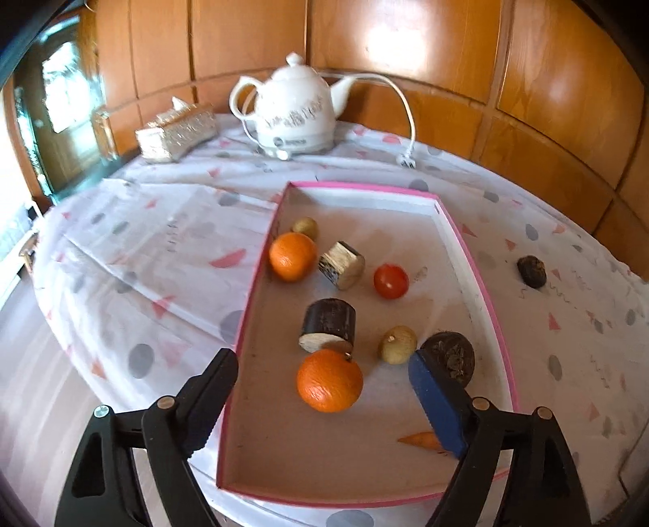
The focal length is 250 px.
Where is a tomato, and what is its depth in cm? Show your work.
Position in the image: (390, 280)
Opposite edges: (373, 281), (409, 281)
Span in pixels = 409 - 373 = 36 px
Real span: about 2.9 cm
Depth = focal length * real span / span in pixels = 250 * 2.9 / 36 = 20.1 cm
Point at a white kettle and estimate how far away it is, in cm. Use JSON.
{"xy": [296, 112], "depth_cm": 33.4}
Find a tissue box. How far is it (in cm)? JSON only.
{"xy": [177, 130], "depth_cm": 38.6}
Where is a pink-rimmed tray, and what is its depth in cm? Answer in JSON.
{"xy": [282, 450], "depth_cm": 12.8}
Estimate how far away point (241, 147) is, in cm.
43.3
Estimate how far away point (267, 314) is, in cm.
19.2
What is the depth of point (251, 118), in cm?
37.6
